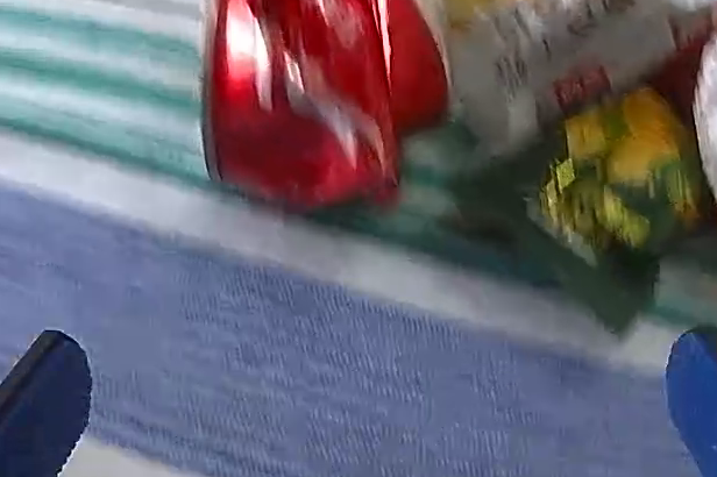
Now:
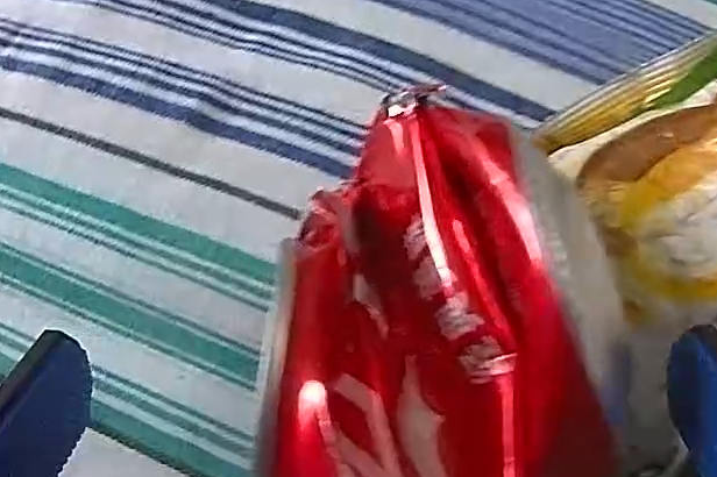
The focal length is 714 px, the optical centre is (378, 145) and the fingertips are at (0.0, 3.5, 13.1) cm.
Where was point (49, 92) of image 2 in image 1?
out of view
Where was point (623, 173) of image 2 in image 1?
out of view
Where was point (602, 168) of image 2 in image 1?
out of view
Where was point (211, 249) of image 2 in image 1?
[155, 40]
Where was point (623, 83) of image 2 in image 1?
out of view
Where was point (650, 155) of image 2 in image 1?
out of view
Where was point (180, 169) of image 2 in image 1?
out of view
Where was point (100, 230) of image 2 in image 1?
[71, 36]
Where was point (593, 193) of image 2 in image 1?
out of view
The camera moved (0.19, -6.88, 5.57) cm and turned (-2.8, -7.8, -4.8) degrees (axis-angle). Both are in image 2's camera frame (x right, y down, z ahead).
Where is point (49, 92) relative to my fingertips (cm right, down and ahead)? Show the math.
In image 1: out of view, so can't triangulate
Estimated depth ≈ 17.1 cm
Right of the camera ≈ -8.5 cm
Down from the camera ≈ -1.4 cm
From the fingertips = (right, down, depth) - fingertips = (-8.5, -1.4, 17.1) - (0.0, 3.5, 13.1) = (-8.5, -4.9, 4.0) cm
If I closed now, would that point be between the fingertips? no
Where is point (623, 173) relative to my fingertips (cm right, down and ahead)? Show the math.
In image 1: out of view, so can't triangulate
Estimated depth ≈ 14.3 cm
Right of the camera ≈ 5.1 cm
Down from the camera ≈ 0.6 cm
From the fingertips = (right, down, depth) - fingertips = (5.1, 0.6, 14.3) - (0.0, 3.5, 13.1) = (5.1, -2.9, 1.2) cm
If I closed now, would that point be between the fingertips? no
